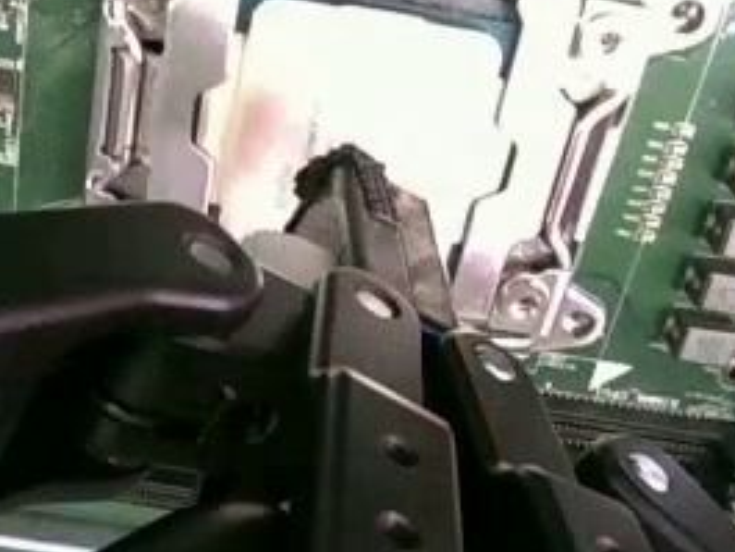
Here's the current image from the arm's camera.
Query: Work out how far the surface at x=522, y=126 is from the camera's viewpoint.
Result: Approx. 17.7 cm.
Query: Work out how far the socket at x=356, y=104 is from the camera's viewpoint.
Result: Approx. 17.2 cm.
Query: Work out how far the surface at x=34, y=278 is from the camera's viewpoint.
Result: Approx. 9.6 cm.
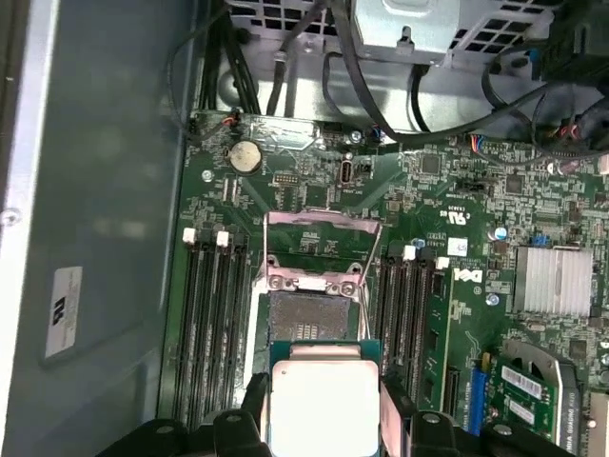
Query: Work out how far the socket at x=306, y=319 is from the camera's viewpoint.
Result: Approx. 24.3 cm.
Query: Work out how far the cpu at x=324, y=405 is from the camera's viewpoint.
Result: Approx. 14.8 cm.
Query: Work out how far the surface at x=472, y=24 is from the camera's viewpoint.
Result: Approx. 23.3 cm.
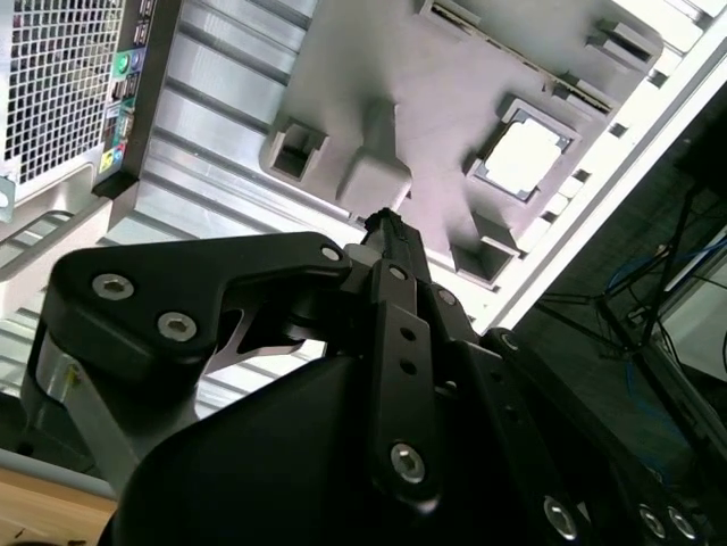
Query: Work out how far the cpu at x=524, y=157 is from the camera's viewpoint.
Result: Approx. 32.2 cm.
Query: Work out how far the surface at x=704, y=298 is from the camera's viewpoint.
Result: Approx. 122.8 cm.
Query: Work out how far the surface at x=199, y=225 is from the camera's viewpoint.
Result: Approx. 38.5 cm.
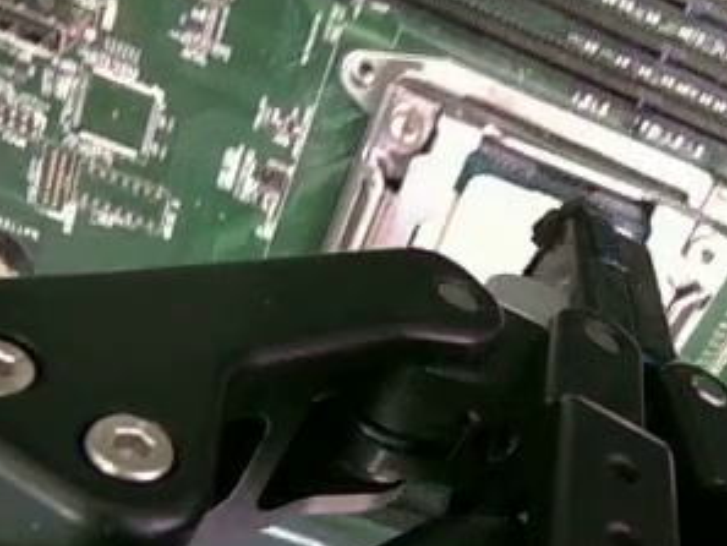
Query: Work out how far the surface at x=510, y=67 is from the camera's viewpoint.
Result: Approx. 19.7 cm.
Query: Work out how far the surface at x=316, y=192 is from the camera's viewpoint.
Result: Approx. 22.0 cm.
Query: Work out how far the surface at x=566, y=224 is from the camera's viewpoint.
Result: Approx. 15.6 cm.
